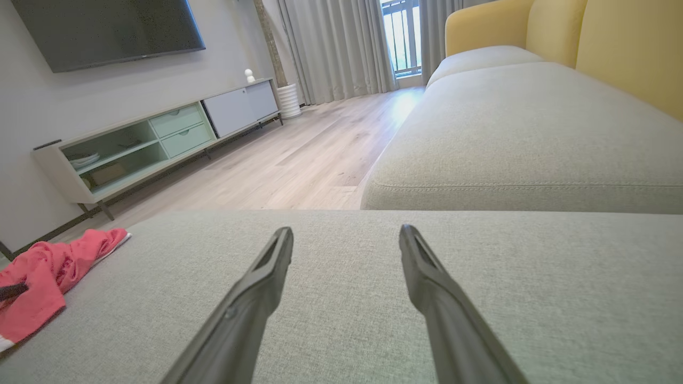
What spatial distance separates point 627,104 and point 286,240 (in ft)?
2.441

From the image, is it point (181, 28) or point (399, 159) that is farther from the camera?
point (181, 28)

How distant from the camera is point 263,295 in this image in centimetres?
7.5

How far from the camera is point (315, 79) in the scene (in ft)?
11.719

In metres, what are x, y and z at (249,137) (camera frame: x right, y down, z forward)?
(-0.961, -0.786, 2.733)

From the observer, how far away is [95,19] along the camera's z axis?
5.232 feet

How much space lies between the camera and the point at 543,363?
13.5 cm

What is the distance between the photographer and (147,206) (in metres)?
1.636

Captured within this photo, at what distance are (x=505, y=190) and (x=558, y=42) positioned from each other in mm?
1301

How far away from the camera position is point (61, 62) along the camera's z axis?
147.1cm

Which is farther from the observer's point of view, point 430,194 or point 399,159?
point 399,159

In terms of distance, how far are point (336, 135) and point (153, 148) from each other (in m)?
1.333

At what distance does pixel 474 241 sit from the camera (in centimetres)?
23.7

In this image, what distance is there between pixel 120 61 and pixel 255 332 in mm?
2528

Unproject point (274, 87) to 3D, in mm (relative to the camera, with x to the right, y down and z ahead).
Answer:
(-718, -1333, 2776)

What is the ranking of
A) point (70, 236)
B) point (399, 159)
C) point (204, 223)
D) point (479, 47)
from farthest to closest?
point (479, 47)
point (70, 236)
point (399, 159)
point (204, 223)

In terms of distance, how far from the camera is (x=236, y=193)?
4.900 ft

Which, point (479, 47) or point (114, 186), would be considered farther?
point (479, 47)

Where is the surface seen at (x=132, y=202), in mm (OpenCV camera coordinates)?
(-1445, -74, 1779)

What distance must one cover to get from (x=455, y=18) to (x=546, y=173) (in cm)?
236.1

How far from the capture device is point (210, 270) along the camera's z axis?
0.919 feet

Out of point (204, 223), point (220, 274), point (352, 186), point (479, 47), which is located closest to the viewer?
point (220, 274)

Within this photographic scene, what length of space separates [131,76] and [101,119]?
1.351 feet
